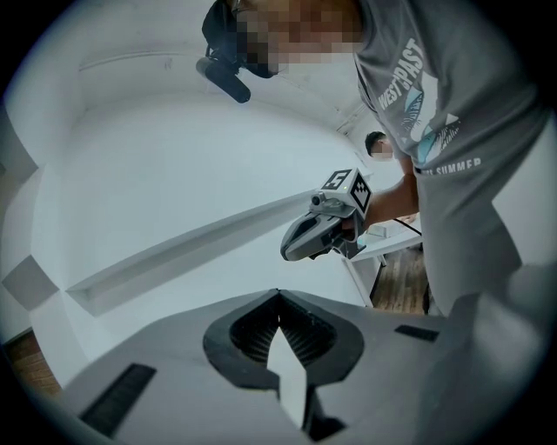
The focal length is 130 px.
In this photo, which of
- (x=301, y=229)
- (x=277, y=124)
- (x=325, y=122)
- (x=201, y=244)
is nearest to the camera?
(x=301, y=229)

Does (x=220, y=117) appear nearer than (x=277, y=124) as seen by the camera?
Yes

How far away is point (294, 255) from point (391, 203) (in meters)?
0.243

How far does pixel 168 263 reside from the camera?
1.672ft

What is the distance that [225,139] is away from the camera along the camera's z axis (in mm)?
744

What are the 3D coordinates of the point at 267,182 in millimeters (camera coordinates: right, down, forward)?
(-74, -264, 816)

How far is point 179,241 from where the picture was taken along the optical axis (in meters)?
0.528

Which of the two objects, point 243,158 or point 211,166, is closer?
point 211,166

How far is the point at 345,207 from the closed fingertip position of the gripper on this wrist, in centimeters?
16.0

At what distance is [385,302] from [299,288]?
1.267m

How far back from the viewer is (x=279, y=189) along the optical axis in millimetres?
854

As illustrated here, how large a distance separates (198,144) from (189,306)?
2.883 ft

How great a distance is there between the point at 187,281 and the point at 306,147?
151.2 cm

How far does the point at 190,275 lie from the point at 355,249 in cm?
70.4

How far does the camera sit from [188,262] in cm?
56.7

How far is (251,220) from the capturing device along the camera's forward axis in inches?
32.32

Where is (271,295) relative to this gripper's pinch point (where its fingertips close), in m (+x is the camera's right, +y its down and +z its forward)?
(-0.014, 0.004, -0.015)

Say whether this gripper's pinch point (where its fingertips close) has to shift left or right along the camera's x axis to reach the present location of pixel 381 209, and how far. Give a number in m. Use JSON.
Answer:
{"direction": "right", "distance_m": 0.210}

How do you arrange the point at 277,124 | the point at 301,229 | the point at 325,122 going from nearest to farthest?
1. the point at 301,229
2. the point at 277,124
3. the point at 325,122

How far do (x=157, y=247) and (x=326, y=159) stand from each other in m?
1.705

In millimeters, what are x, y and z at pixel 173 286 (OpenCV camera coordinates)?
(-508, 304, 497)

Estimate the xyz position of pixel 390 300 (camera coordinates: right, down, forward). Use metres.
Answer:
(1.347, 0.937, 1.178)

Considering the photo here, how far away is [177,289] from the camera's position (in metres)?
0.502

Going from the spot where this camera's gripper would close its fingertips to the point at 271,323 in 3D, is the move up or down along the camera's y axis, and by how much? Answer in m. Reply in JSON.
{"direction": "down", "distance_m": 0.028}

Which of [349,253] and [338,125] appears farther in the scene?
[338,125]

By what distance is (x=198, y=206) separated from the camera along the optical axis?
21.59 inches

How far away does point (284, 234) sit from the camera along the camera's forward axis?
3.061ft
